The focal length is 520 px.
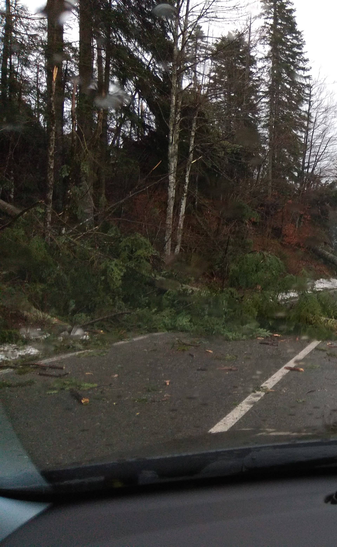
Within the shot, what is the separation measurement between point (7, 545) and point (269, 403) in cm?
412

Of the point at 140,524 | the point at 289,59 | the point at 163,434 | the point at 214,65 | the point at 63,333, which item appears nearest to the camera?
the point at 140,524

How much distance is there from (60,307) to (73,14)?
35.2 feet

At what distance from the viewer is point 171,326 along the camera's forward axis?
1017cm

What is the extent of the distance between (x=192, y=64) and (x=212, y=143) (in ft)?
9.15

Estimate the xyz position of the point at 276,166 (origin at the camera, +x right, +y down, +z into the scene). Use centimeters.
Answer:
(648, -643, 3148)

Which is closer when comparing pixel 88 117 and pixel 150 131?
pixel 88 117

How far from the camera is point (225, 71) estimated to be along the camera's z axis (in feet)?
61.5

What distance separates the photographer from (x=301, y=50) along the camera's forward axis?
129 ft

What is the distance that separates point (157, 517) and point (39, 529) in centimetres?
52

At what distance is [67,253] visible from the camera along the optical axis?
10.9m

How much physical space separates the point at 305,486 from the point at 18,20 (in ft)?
50.0

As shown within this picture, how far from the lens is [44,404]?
224 inches

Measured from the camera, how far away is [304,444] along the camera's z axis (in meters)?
2.83

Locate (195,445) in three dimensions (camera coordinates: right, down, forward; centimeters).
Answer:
(16, 102, 310)

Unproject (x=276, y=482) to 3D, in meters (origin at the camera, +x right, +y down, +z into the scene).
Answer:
(0.54, 1.04, 2.62)

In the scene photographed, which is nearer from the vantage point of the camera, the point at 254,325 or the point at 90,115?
the point at 254,325

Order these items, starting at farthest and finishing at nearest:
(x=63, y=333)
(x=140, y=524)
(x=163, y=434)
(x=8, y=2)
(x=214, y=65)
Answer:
(x=214, y=65), (x=8, y=2), (x=63, y=333), (x=163, y=434), (x=140, y=524)

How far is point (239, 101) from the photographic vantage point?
61.0 ft

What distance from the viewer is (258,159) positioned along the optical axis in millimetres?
24625

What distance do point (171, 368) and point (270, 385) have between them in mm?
1471

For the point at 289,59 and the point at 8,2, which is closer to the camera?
the point at 8,2

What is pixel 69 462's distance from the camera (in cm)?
416
